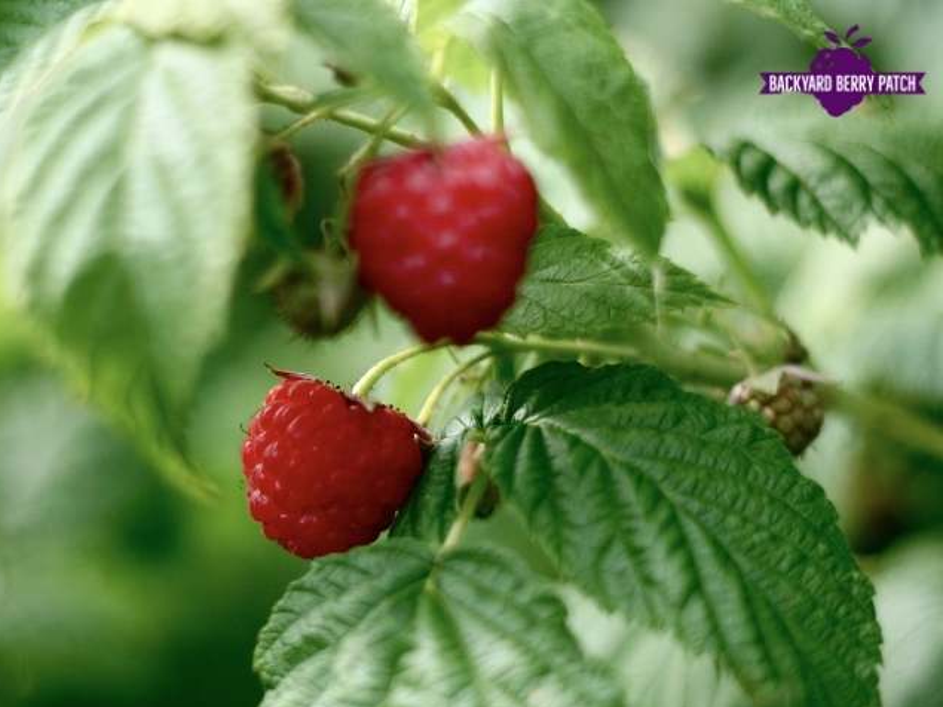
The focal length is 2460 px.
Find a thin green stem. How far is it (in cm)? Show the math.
Position in the image: (334, 115)
Edges: (256, 86), (425, 143)
Size in the image = √((425 - 256)² + (143 - 86)²) = 178 px
Physical size ≈ 2.1 cm
Depth = focal length × physical size / size in the image = 2460 × 2.1 / 178 = 29.0 cm
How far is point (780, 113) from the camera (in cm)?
39.6
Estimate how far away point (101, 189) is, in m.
0.25
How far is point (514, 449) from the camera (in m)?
0.31
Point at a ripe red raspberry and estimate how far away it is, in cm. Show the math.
Position in the image: (446, 235)
Edges: (428, 340), (461, 143)
Size in the image = √((461 - 428)² + (340 - 143)²) = 200 px
Physical size ≈ 2.2 cm
Depth = focal length × physical size / size in the image = 2460 × 2.2 / 200 = 27.1 cm
